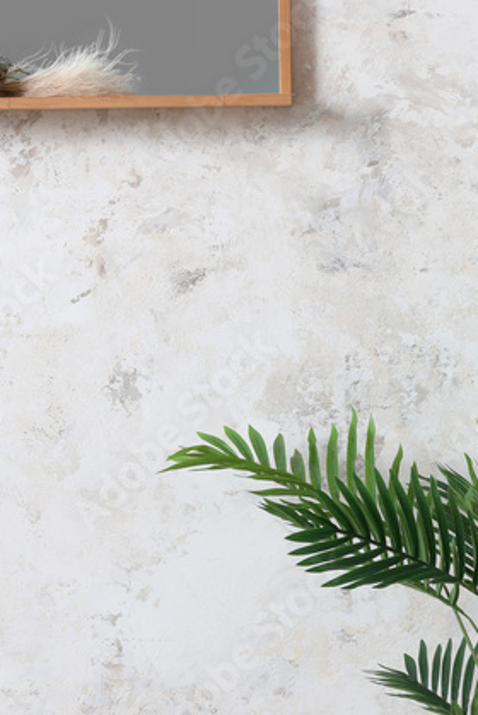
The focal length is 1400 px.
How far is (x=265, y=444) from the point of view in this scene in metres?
2.04

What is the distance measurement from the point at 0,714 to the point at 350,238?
0.89 meters

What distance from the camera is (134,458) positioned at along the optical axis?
210 centimetres

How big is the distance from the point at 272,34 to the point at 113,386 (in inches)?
22.3

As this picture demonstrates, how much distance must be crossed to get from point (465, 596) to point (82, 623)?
0.57 meters

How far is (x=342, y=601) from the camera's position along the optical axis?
81.4 inches

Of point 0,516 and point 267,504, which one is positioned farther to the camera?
point 0,516

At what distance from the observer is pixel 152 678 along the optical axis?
209 cm

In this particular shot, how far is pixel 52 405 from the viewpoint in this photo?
83.4 inches

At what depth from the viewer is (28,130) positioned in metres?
2.13

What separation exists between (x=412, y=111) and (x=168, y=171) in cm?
37

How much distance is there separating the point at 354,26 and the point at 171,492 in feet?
2.44

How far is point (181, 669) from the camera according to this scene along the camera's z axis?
2.08m

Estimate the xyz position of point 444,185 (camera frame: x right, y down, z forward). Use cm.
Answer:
(31, -26, 208)

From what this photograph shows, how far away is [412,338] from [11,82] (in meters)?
0.69

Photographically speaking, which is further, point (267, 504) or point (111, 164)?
point (111, 164)

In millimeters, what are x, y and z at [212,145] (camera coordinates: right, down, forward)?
(-38, -314, 2111)

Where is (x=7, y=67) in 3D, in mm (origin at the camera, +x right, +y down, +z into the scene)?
(-336, -422, 2094)

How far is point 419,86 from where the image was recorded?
6.84 ft

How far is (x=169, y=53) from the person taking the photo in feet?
6.83
